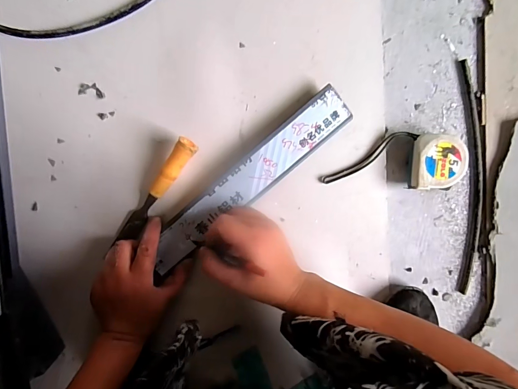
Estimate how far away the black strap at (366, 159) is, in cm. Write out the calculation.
Opposite edges: (320, 181), (411, 132)
Physical span: about 13.4 cm
Span in pixels = sqrt((411 - 320)^2 + (181 - 132)^2) = 103 px
Focal length: about 340 px
Depth = focal length * physical span / span in pixels = 340 * 13.4 / 103 = 44.2 cm
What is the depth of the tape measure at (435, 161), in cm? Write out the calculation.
Opposite edges: (411, 161), (468, 161)
Physical span: about 7.2 cm
Span in pixels = 468 - 411 = 57 px
Depth = focal length * physical span / span in pixels = 340 * 7.2 / 57 = 42.9 cm
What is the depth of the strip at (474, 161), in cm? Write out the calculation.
Opposite edges: (465, 59), (467, 292)
Physical span: about 30.8 cm
Span in pixels = sqrt((467 - 465)^2 + (292 - 59)^2) = 233 px
Depth = focal length * physical span / span in pixels = 340 * 30.8 / 233 = 44.9 cm
